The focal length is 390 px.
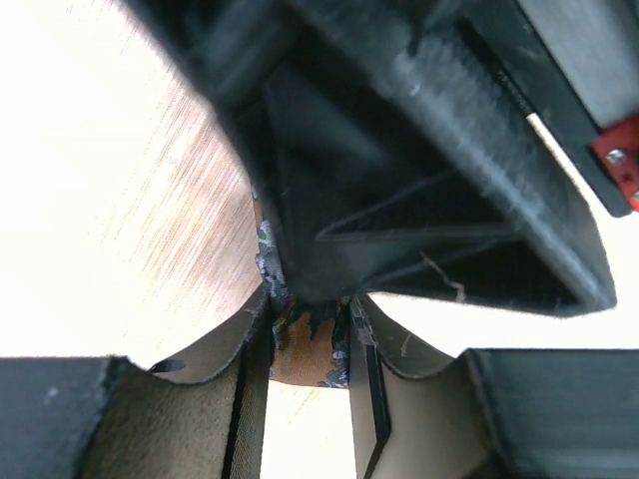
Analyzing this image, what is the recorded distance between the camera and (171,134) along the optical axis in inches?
5.51

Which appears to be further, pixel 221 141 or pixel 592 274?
pixel 221 141

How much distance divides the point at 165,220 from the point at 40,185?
4.8cm

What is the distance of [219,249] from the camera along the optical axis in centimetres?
14.9

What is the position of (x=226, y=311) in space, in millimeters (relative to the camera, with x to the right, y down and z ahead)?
(-37, 28, 155)

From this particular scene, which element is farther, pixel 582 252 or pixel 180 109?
pixel 180 109

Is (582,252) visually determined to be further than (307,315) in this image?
No

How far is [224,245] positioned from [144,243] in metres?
0.031

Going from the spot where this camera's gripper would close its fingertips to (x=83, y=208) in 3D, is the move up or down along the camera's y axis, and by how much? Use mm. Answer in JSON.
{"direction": "up", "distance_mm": 31}

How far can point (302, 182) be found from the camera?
73 mm

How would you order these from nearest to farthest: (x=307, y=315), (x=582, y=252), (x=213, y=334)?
(x=582, y=252)
(x=213, y=334)
(x=307, y=315)

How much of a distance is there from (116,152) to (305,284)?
0.297 feet

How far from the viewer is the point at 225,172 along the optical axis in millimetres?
143

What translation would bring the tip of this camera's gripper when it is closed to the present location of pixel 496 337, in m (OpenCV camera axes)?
(0.073, 0.020, 0.005)

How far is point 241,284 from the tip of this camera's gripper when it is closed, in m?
0.028

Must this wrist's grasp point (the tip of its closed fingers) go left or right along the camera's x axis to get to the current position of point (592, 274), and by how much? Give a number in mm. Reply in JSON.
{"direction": "right", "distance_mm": 48}

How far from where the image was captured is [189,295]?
0.503ft

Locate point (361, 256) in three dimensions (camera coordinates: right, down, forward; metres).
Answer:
(0.009, 0.003, 0.086)

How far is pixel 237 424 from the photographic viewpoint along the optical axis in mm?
78

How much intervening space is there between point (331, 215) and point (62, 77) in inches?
4.77

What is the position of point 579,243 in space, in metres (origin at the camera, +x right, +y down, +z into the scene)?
(0.042, 0.000, 0.063)

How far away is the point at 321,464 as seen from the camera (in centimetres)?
17.0

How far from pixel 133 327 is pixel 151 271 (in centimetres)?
2.5

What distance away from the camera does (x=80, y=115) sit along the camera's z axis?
0.456 feet

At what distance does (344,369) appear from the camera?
0.133 m

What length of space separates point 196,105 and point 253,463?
11.5 cm

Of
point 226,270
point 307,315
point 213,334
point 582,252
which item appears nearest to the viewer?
point 582,252
